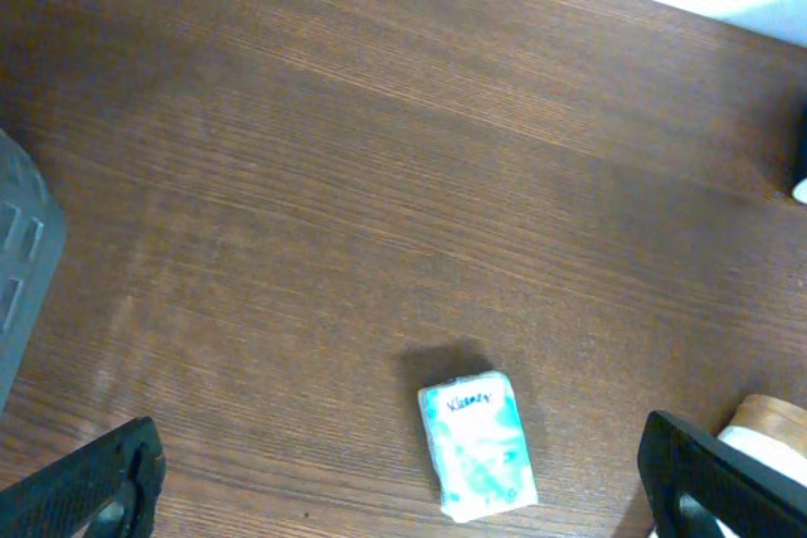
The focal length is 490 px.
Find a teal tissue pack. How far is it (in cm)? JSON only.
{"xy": [468, 405], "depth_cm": 27.9}
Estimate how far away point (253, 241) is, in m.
0.311
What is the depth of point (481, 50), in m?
0.361
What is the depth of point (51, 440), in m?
0.273
